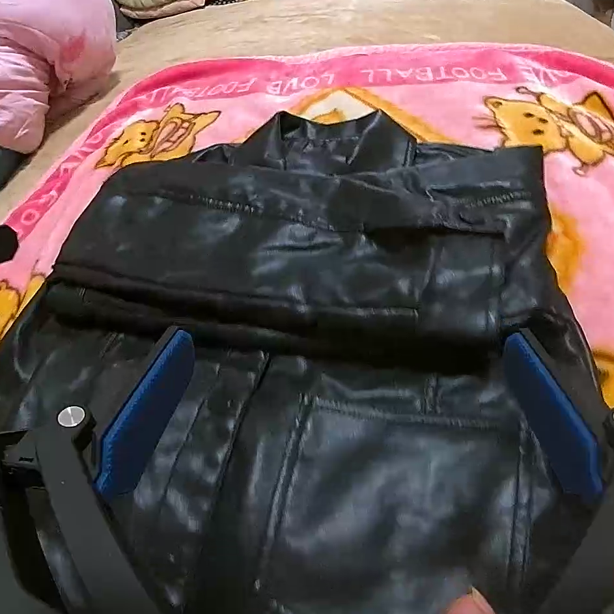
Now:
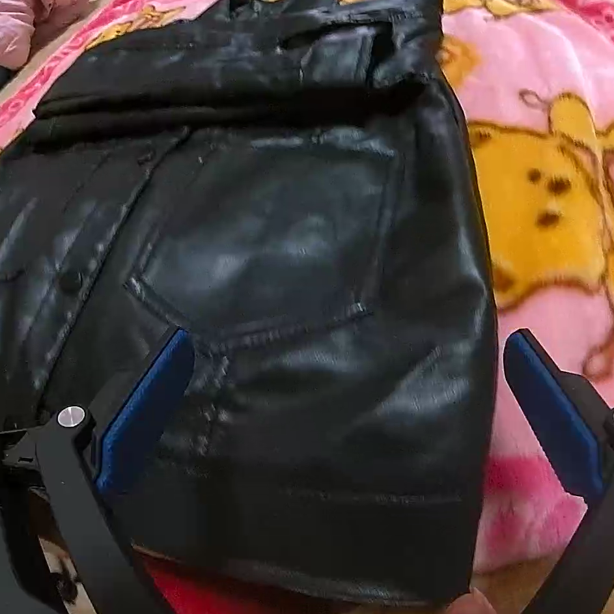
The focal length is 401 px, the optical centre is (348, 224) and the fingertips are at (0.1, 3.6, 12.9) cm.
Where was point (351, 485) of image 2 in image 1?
out of view
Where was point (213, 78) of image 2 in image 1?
[295, 300]
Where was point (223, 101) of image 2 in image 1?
[307, 330]
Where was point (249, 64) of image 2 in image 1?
[338, 279]
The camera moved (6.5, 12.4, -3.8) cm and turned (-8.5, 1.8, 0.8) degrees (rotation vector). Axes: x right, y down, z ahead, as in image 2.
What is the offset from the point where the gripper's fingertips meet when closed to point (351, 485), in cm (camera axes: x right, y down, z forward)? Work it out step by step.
Match in image 1: out of view, so can't triangulate
Depth by eye ≈ 11.5 cm
Right of the camera ≈ 0.1 cm
Down from the camera ≈ 8.8 cm
Offset = (right, down, depth) − fingertips = (0.1, 8.8, 11.5) − (0.1, 3.6, 12.9) = (0.0, 5.2, -1.4) cm
Would closing now pinch that exact spot? no
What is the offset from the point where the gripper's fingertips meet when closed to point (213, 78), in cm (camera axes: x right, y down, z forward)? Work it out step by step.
Match in image 1: (295, 300)
Lens distortion: too large to triangulate
Depth by eye ≈ 28.7 cm
Right of the camera ≈ -10.6 cm
Down from the camera ≈ -11.5 cm
Offset = (right, down, depth) − fingertips = (-10.6, -11.5, 28.7) − (0.1, 3.6, 12.9) = (-10.7, -15.1, 15.8) cm
Would closing now pinch that exact spot? no
